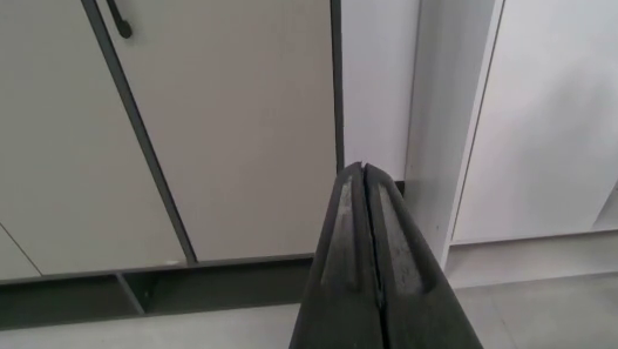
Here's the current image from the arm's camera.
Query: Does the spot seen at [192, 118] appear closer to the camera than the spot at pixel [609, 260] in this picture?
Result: Yes.
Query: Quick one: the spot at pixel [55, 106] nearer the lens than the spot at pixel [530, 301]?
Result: Yes.
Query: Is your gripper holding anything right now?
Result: No, the gripper's dark fingers are closed together with nothing visible between them.
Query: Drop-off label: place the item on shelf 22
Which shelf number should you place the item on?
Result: Shelf 22
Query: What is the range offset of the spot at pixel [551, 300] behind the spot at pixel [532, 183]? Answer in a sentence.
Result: The distance from the camera to the spot at pixel [551, 300] exceeds that to the spot at pixel [532, 183] by 12.9 cm.
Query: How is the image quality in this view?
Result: The image is a bit soft and hazy, with muted, fairly even lighting.
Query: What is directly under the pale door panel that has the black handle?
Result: A dark, recessed base strip is under that door panel, just above the floor.
